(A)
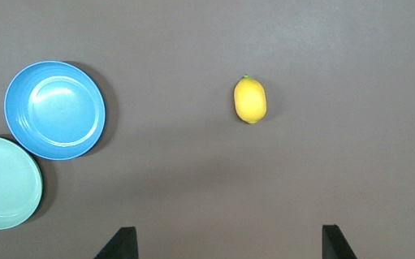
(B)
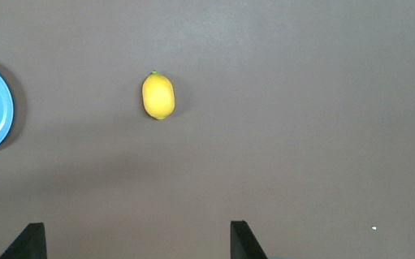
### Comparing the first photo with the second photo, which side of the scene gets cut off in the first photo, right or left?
Right

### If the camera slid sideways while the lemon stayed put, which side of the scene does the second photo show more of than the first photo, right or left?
Right

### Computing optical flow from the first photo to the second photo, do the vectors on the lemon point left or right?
Left

